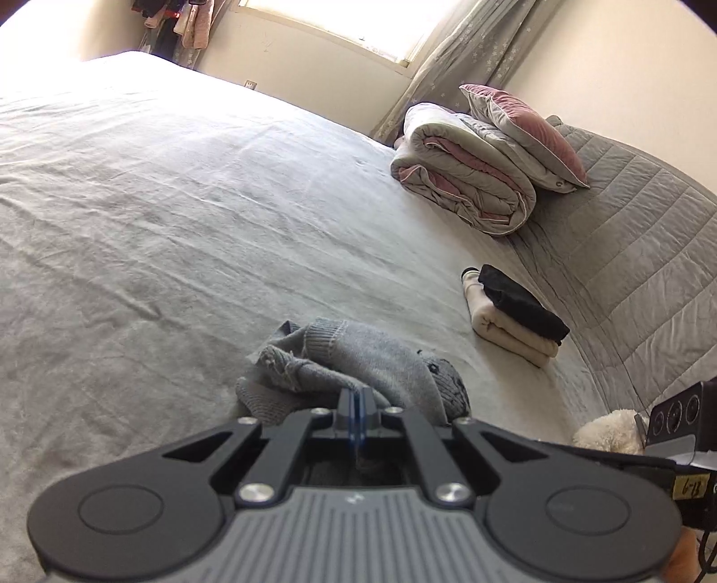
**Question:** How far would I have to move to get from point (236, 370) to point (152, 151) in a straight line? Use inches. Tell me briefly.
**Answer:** The straight-line distance between point (236, 370) and point (152, 151) is 18.7 inches.

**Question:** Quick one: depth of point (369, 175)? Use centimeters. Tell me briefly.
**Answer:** The camera is separated from point (369, 175) by 90.7 centimeters.

